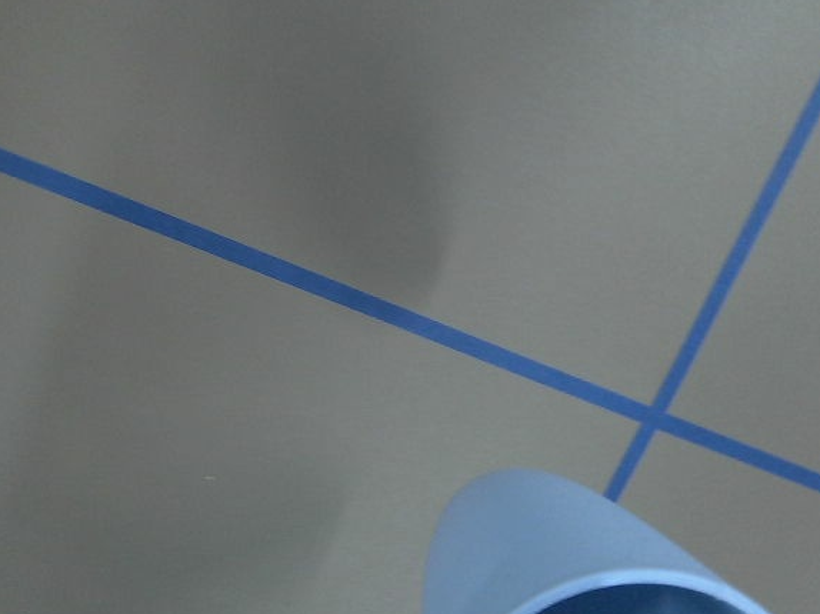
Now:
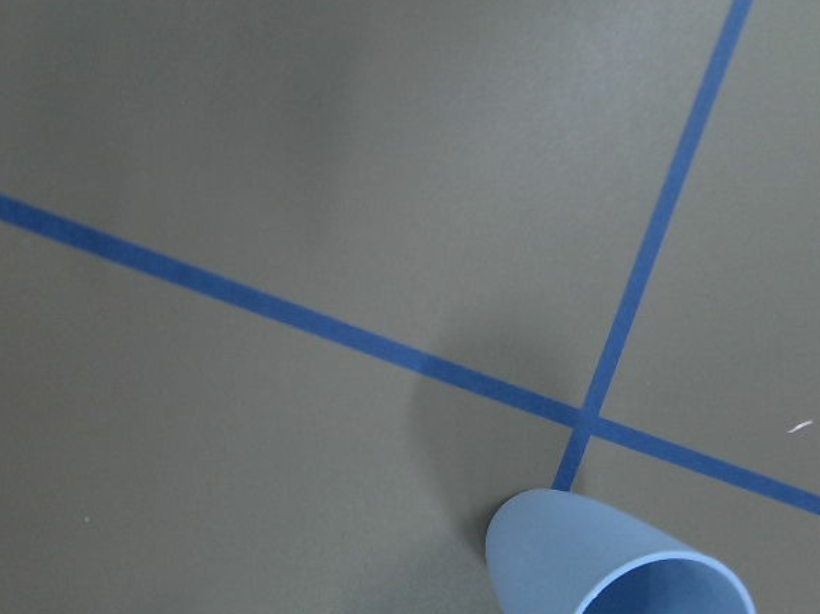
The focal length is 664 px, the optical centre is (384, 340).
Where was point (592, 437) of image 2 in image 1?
[657, 431]
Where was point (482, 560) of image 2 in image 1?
hidden
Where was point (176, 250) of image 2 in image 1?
[293, 254]
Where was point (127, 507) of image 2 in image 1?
[245, 471]
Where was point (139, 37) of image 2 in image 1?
[266, 58]
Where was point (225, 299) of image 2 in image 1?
[334, 298]
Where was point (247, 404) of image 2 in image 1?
[350, 390]
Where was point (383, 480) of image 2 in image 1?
[464, 459]
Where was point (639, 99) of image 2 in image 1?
[741, 115]
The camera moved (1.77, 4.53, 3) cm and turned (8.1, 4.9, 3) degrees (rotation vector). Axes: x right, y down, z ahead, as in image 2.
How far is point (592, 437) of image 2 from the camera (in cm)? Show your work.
Match in image 1: (657, 431)
Lens distortion: small
Corrected for the turn = (657, 431) rotated by (-8.1, -4.9, -3) degrees = (606, 512)
Parallax in y = 512 - 437 = 75 px
Pixels from centre = 512 - 340 = 172 px
Depth = (focal length · move down - pixels from centre · move ahead) / parallax = (664 · 4.53 - 172 · 3) / 75 = (3007.92 - 516) / 75 = 2491.92 / 75 = 33.2 cm
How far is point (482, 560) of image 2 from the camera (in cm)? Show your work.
Match in image 1: hidden, so can't triangulate
Estimated depth ≈ 32.5 cm
